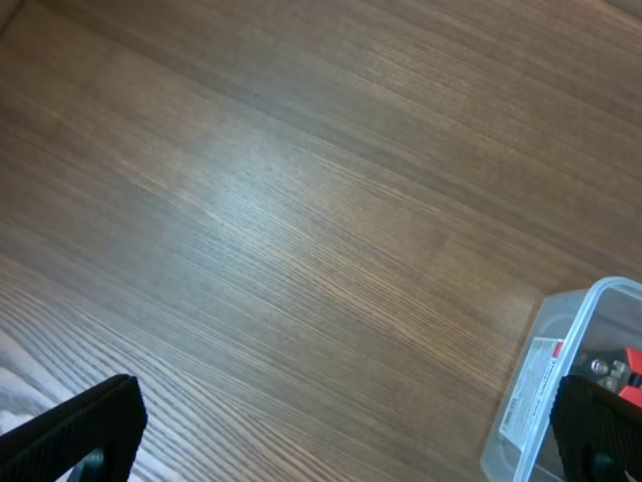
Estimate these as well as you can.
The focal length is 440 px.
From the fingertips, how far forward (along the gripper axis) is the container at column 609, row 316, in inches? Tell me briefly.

Roughly 9.5 inches ahead of the tips.

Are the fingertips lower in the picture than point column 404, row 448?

No.

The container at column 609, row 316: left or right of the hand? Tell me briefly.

I'd say right.

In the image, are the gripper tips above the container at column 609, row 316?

No.

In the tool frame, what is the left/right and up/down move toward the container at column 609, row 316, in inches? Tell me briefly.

Go 8.9 inches right and 6.0 inches down.

